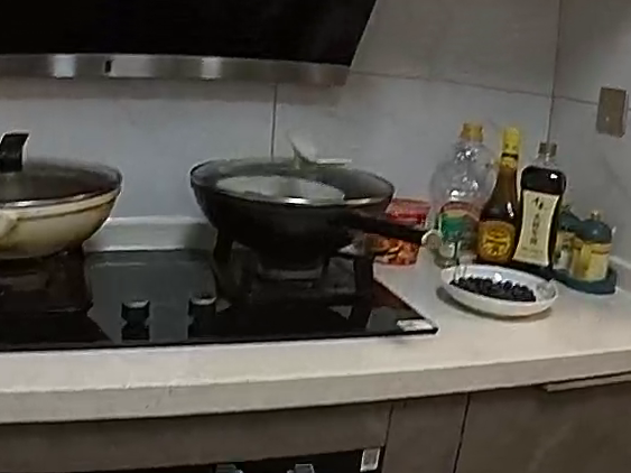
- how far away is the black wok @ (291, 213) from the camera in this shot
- 978 millimetres
